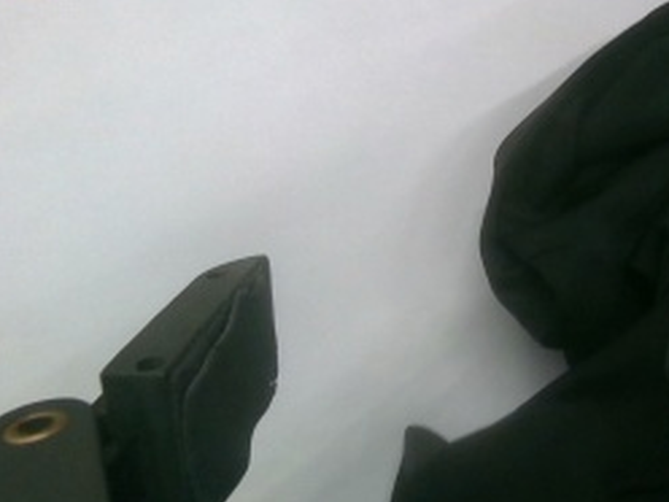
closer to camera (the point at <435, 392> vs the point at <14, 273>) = the point at <435, 392>
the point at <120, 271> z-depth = 18 cm
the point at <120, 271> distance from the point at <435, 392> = 10 cm
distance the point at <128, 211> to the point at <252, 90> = 7 cm
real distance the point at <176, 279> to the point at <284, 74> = 10 cm
